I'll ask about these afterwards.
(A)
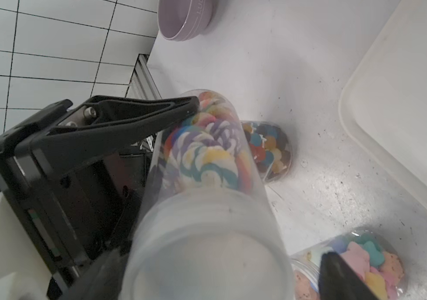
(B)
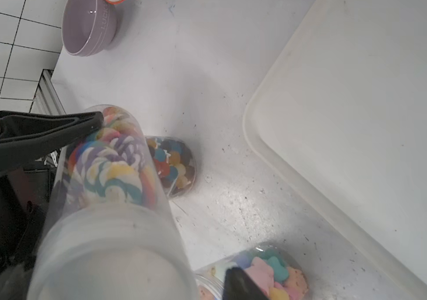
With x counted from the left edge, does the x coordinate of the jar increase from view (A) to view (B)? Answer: No
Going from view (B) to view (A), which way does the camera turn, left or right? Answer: Left
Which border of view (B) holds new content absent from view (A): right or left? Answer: Right
